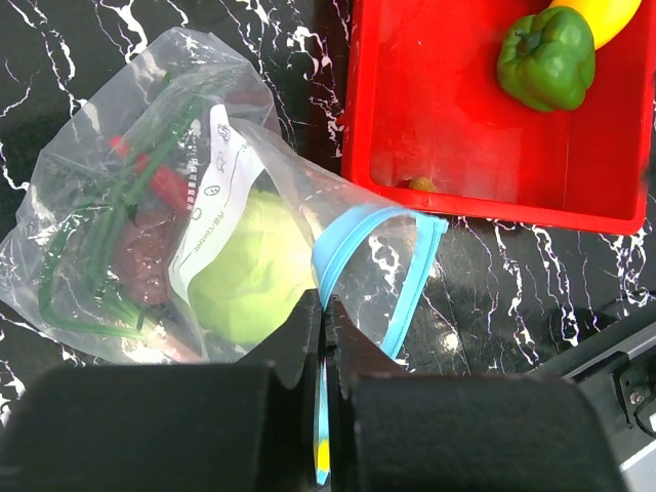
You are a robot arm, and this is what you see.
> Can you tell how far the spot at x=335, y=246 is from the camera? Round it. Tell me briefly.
That's 5 inches.
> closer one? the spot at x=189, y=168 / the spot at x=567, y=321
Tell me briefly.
The nearer one is the spot at x=189, y=168.
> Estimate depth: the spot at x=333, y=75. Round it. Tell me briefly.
Roughly 14 inches.
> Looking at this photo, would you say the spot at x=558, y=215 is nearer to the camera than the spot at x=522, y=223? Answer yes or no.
yes
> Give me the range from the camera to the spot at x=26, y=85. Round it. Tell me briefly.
The depth is 11 inches.
